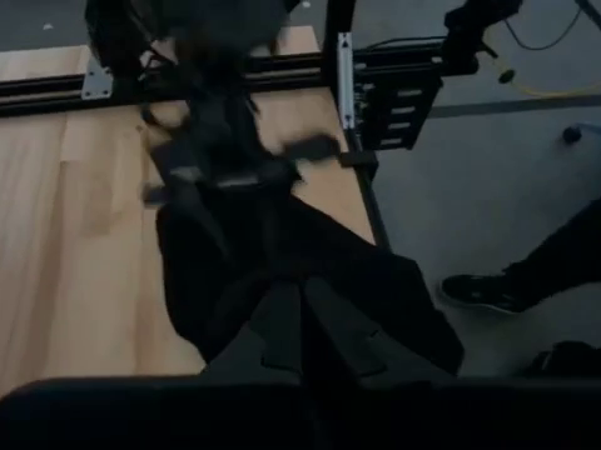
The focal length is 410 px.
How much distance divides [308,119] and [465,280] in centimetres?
93.4

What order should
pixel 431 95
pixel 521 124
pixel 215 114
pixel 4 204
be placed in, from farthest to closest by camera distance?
pixel 521 124, pixel 431 95, pixel 4 204, pixel 215 114

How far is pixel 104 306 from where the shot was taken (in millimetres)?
519

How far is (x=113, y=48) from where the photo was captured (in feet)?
2.010

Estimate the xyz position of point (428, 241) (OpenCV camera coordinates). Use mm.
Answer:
(463, 62, 1505)

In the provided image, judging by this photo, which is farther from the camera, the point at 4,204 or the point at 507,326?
the point at 507,326

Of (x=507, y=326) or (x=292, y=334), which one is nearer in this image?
(x=292, y=334)

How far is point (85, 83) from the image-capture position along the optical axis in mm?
709

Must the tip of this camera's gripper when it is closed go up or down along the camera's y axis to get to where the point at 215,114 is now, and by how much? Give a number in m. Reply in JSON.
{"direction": "up", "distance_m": 0.106}

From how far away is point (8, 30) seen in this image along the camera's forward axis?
211.7 centimetres

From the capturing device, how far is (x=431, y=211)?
5.175ft

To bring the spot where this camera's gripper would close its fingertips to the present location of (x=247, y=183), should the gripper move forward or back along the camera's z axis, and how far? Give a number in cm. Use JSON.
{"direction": "forward", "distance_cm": 22.1}

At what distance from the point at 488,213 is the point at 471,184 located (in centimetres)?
14.2

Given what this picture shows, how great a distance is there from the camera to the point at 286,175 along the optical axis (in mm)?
334

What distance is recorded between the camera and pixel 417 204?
159.3 cm

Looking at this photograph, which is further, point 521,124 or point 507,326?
point 521,124

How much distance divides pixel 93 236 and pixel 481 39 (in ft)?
2.372

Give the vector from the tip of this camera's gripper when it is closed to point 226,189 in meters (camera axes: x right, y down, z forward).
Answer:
(-0.065, -0.050, 0.226)

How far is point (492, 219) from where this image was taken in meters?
1.570

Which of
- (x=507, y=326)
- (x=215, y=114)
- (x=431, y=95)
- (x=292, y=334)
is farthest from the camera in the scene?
(x=507, y=326)

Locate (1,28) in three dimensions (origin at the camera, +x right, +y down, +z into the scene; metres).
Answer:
(-1.657, -1.096, 2.128)

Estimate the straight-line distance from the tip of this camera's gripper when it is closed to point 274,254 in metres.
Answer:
0.239

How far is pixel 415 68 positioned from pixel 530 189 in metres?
1.144

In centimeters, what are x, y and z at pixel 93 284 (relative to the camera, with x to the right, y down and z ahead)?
(-28.4, 8.1, 53.4)

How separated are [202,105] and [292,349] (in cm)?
28.1

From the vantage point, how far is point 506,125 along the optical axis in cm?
184.0

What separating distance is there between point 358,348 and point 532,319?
1555 mm
